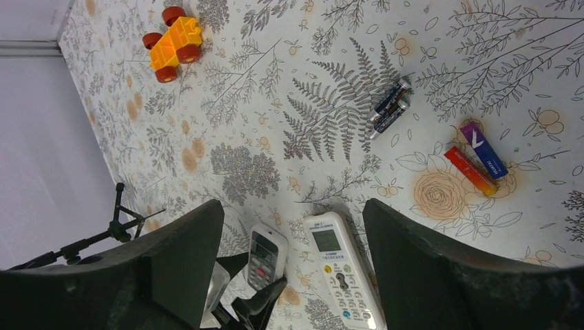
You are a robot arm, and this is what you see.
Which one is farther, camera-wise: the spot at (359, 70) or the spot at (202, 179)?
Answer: The spot at (202, 179)
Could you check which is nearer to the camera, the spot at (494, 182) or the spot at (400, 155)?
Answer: The spot at (494, 182)
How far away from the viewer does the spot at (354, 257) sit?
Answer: 0.292 m
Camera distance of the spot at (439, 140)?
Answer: 0.230 m
